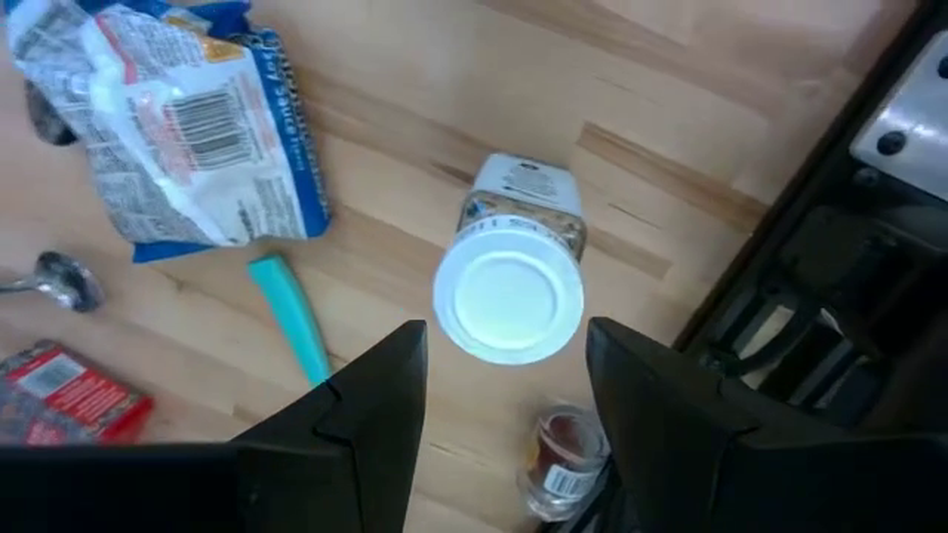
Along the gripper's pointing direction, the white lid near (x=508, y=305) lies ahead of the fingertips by 3 centimeters.
